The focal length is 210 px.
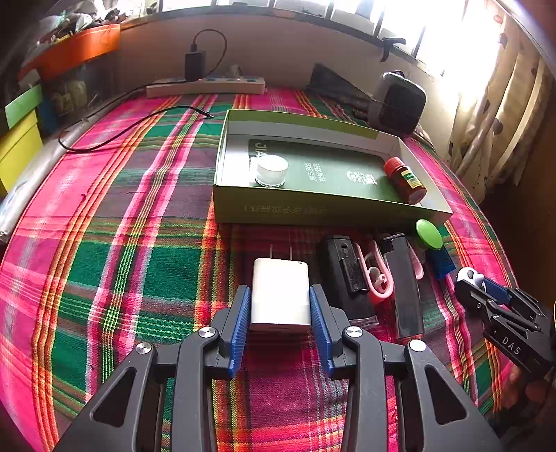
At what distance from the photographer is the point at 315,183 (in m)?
0.203

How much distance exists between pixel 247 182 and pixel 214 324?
5.26 inches

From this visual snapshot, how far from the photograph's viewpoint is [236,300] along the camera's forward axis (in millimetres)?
100

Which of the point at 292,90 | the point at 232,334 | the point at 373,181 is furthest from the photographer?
the point at 292,90

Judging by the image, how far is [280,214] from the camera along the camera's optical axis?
152mm

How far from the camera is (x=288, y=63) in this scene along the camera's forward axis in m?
0.398

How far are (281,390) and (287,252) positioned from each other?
0.093 meters

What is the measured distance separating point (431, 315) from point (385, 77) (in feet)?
1.338

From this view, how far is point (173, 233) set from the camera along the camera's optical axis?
0.472ft

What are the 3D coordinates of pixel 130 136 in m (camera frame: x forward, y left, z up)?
(0.215, 0.199, 0.134)

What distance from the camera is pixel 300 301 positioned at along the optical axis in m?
0.109

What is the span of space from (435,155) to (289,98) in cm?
37.3

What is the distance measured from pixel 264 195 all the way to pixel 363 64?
1.795 ft

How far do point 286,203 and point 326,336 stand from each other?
9.2 centimetres

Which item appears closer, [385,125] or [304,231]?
[304,231]

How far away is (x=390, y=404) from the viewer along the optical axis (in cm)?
9.3

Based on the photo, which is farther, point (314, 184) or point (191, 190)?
point (314, 184)

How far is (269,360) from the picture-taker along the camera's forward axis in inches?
4.17

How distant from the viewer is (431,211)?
16.7cm

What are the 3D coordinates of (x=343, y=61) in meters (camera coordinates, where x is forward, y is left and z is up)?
(0.390, -0.166, 0.444)

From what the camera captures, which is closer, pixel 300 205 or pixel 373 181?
pixel 300 205

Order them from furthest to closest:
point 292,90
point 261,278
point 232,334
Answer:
point 292,90 > point 261,278 > point 232,334

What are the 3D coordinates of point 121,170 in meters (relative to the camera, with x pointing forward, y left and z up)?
(0.176, 0.166, 0.070)
